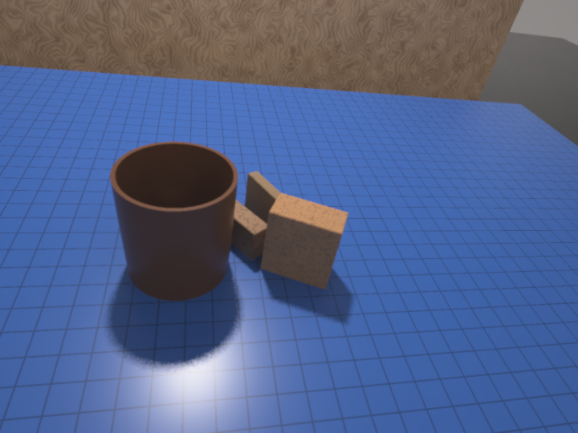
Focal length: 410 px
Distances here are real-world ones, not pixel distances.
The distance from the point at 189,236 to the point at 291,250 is 9.5 centimetres.
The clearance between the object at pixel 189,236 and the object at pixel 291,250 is 2.7 centimetres.
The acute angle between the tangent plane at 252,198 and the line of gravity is 0°.
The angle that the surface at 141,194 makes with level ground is 88°.
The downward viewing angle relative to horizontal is 39°.
